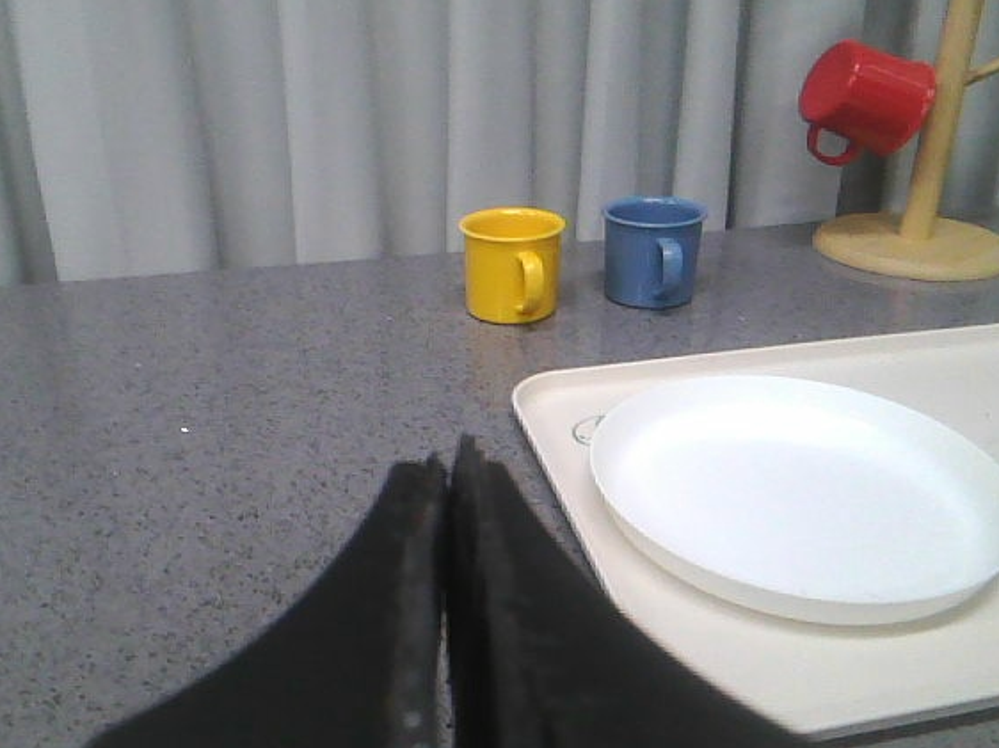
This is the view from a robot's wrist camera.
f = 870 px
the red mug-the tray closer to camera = The tray.
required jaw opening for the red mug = 9.6 cm.
